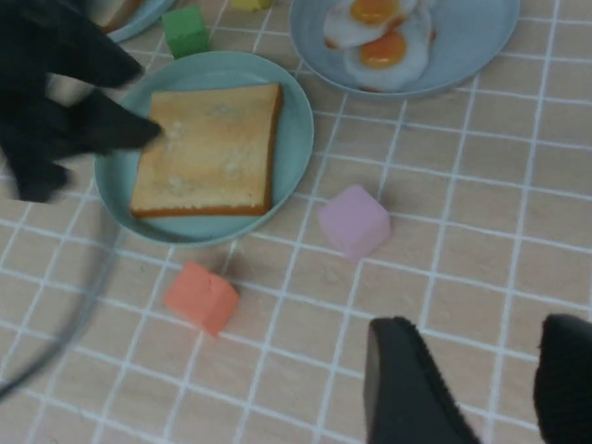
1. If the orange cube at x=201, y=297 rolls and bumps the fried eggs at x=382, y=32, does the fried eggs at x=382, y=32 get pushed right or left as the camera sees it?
Right.
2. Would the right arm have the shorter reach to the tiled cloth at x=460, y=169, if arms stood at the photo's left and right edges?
Yes.
